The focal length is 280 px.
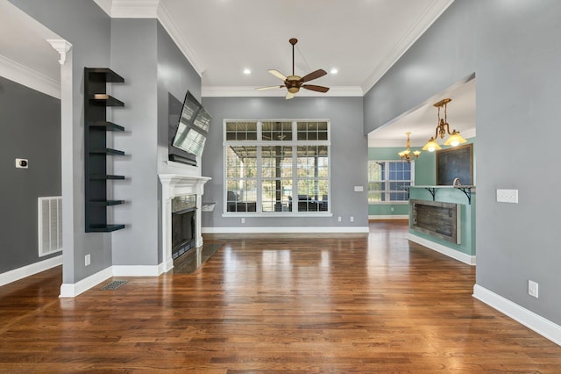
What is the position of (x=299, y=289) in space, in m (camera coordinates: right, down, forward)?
(0.22, 1.18, 3.19)

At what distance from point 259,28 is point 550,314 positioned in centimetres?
457

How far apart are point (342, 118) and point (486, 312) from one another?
16.6ft

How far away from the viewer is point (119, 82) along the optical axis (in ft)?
11.6

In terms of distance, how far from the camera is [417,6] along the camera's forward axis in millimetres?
3625

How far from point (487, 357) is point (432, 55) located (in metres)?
3.46

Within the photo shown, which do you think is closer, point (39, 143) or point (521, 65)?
point (521, 65)

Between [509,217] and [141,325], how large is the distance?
3.37 metres

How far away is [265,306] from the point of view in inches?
107

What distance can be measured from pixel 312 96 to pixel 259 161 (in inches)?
80.7

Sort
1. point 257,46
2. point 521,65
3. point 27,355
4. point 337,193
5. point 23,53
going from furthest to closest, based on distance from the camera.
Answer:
point 337,193, point 257,46, point 23,53, point 521,65, point 27,355

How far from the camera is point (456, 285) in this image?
3299mm

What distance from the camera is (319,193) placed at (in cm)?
681

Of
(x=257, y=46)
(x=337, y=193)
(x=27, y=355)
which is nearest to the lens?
(x=27, y=355)

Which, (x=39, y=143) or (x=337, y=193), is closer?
(x=39, y=143)

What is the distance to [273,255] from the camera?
4758mm

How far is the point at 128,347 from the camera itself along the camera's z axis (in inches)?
80.5

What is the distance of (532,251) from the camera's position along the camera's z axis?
2.24 meters

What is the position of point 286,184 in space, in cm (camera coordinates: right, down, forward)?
(14, -5, 686)

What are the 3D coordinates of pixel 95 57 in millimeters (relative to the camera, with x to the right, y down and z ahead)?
(-2207, -1539, 3279)

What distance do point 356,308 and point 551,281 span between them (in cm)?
152

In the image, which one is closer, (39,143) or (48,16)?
(48,16)

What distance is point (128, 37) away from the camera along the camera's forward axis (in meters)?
3.59
